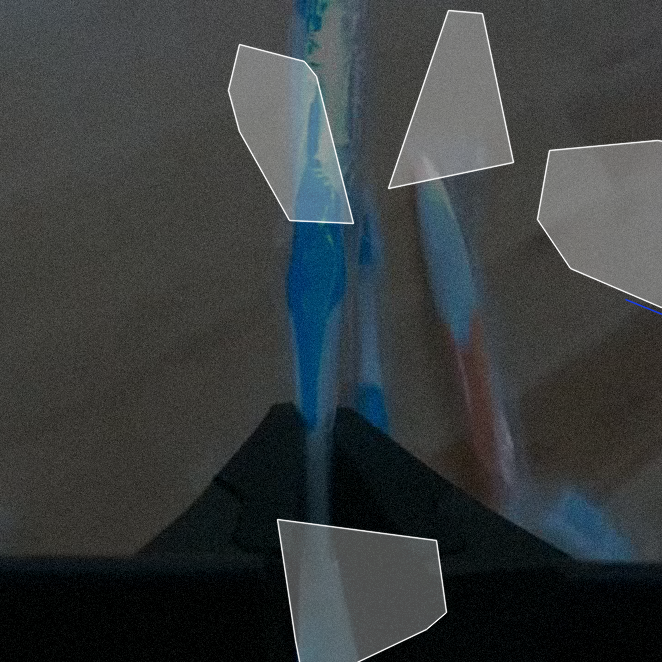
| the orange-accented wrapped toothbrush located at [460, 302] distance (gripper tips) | 11.6 cm |
